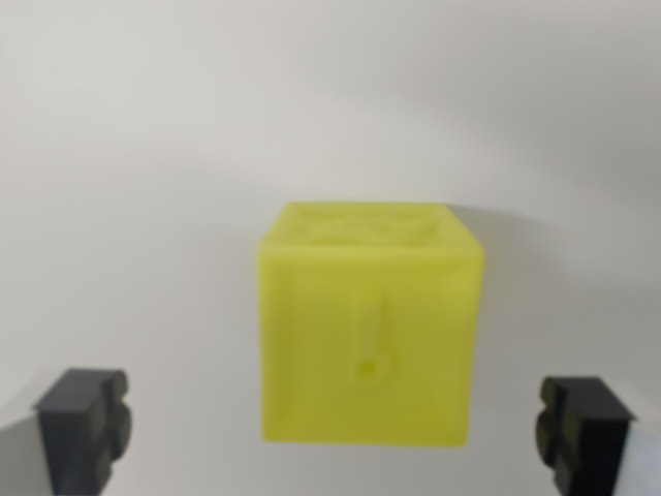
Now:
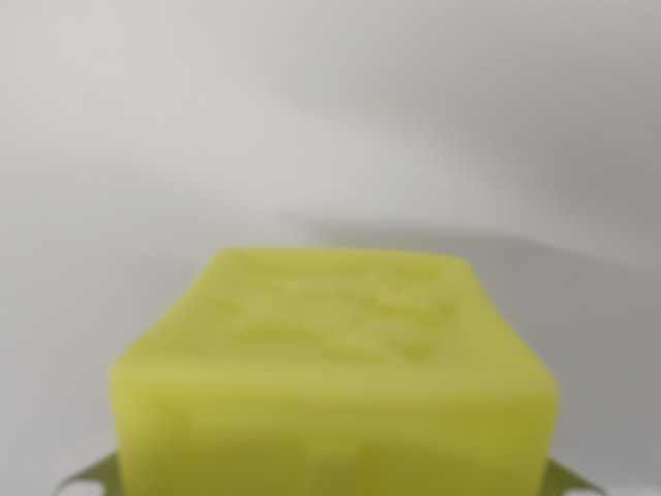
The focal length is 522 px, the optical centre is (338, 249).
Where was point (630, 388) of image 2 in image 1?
[611, 339]
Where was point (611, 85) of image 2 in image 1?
[585, 86]
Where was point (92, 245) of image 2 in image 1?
[161, 231]
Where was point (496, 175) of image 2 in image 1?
[492, 163]
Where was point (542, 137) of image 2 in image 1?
[529, 131]
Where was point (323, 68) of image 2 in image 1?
[349, 80]
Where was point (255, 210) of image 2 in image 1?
[295, 198]
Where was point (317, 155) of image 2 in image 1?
[345, 151]
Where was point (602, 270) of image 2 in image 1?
[583, 240]
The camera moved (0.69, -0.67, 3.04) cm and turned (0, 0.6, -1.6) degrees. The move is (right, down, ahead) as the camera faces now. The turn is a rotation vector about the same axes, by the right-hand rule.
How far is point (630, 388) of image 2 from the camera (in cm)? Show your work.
In image 1: (611, 339)
Lens distortion: small
Corrected for the turn = (611, 339) rotated by (0, -0.6, 1.6) degrees = (601, 346)
Parallax in y = 346 - 388 = -42 px
Pixels from centre = 346 - 249 = 97 px
Depth = (focal length · move down - pixels from centre · move ahead) / parallax = (522 · (-0.67) - 97 · 3.04) / (-42) = (-349.74 - 294.88) / (-42) = -644.62 / (-42) = 15.3 cm
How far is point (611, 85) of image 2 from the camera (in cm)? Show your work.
In image 1: (585, 86)
Lens distortion: small
Corrected for the turn = (585, 86) rotated by (0, -0.6, 1.6) degrees = (583, 94)
Parallax in x = 583 - 611 = -28 px
Pixels from centre = 583 - 338 = 245 px
Depth = (focal length · move right - pixels from centre · move ahead) / parallax = (522 · 0.69 - 245 · 3.04) / (-28) = (360.18 - 744.8) / (-28) = -384.62 / (-28) = 13.7 cm
